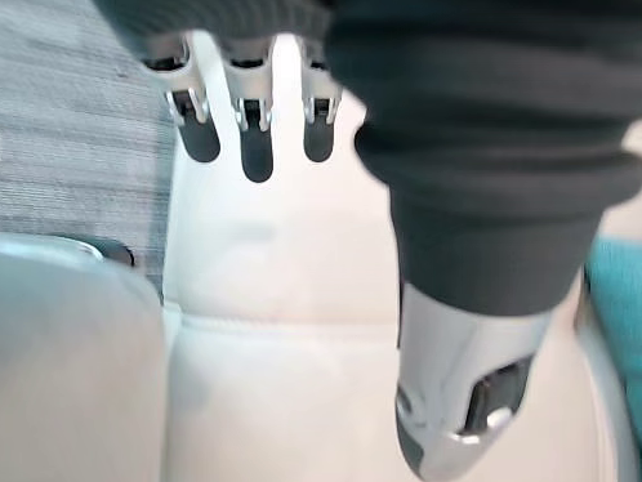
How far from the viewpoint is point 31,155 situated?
1.760 feet

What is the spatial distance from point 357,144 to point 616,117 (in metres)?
0.032

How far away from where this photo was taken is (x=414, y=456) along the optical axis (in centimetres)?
7.1

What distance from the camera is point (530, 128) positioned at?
0.157 ft

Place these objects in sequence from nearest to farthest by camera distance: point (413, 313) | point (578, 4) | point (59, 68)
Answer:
point (578, 4) < point (413, 313) < point (59, 68)

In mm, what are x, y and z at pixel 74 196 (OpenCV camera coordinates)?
(-351, -64, 548)

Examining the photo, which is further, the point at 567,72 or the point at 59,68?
the point at 59,68

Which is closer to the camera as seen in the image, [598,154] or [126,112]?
[598,154]

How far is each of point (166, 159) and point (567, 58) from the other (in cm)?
62.4

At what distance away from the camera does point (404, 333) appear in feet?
0.213

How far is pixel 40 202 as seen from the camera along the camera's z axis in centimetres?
53.3

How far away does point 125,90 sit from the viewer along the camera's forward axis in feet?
1.934

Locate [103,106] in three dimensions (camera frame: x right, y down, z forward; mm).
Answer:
(-324, -201, 576)

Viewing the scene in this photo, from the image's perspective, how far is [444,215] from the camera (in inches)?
2.08

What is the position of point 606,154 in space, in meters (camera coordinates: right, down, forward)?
(0.037, -0.011, 0.051)

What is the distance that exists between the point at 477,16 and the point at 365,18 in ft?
0.044

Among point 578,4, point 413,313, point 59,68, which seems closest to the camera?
point 578,4

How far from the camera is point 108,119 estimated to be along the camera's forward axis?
22.67 inches

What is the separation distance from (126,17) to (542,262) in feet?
0.254

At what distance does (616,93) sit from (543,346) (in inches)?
14.05

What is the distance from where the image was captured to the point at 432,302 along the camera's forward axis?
0.057 meters

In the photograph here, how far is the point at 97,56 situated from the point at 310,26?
66.0cm
